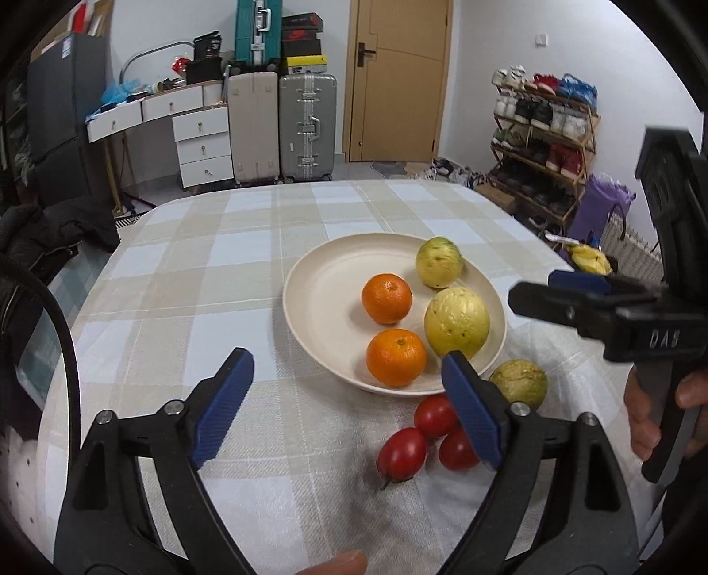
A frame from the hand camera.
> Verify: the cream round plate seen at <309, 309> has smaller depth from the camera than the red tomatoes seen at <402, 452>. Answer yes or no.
no
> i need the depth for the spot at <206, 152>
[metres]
1.608 m
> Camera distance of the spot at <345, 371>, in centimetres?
21.0 cm
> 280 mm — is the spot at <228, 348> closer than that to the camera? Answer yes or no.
yes
